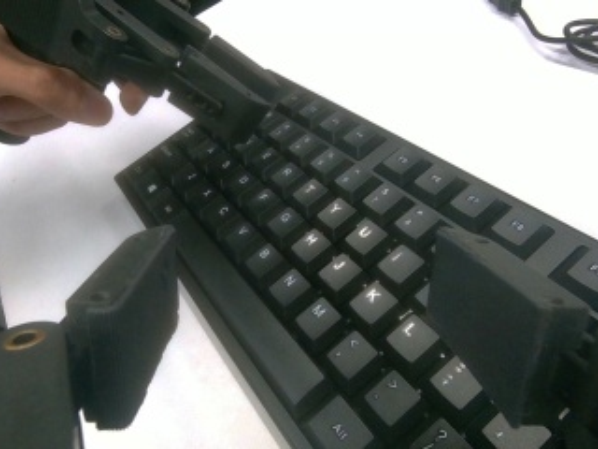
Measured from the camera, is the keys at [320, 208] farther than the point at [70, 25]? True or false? True
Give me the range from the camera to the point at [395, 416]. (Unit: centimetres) 13.0
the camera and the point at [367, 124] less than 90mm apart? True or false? False
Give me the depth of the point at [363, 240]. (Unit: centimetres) 17.1
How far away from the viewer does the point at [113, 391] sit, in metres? 0.067
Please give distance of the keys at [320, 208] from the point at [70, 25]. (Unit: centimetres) 12.5
